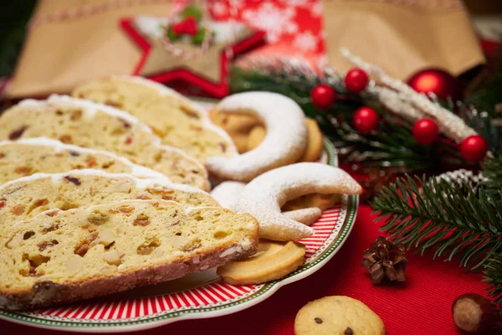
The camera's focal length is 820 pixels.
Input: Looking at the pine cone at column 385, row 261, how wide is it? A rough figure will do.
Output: 2 centimeters
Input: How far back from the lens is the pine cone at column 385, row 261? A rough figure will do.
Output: 36 centimeters
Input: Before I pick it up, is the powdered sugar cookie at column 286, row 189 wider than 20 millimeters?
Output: yep
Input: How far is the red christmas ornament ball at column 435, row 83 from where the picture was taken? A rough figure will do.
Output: 48 centimeters
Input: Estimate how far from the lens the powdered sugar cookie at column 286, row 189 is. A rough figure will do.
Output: 38 centimeters
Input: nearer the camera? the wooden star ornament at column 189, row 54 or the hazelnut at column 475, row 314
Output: the hazelnut
